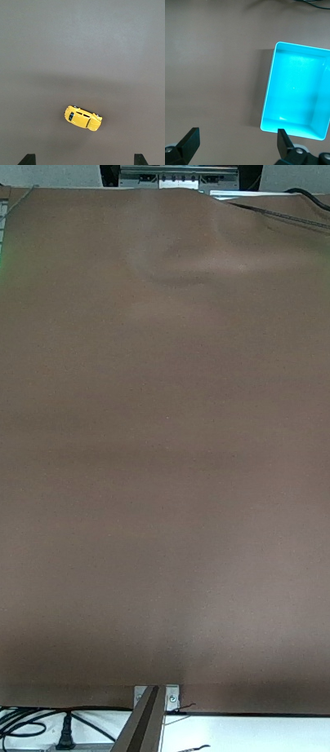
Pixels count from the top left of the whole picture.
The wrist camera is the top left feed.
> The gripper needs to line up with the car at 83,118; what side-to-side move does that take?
left: 0.023 m
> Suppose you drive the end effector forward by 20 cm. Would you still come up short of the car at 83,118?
yes
